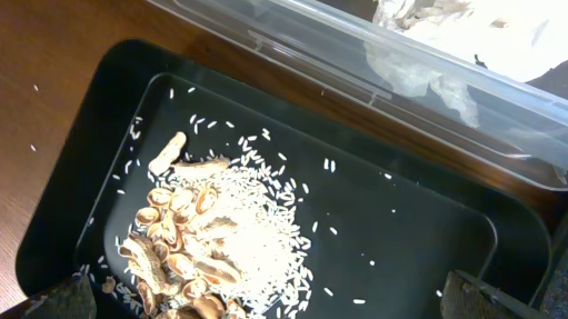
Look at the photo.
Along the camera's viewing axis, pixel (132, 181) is 26.2 centimeters out.
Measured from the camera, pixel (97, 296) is 25.9 centimeters away.
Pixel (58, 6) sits 30.9 centimeters from the camera.
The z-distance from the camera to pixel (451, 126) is 20.6 centimeters.
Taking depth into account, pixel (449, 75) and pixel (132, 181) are 22.2 centimeters apart.
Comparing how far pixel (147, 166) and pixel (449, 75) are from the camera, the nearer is pixel (449, 75).
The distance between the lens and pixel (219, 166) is 24.4 centimeters.
